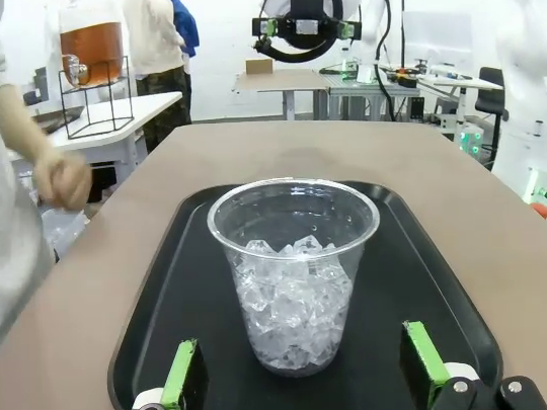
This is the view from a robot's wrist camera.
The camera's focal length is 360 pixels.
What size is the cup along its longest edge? It comes to about 11.4 cm.
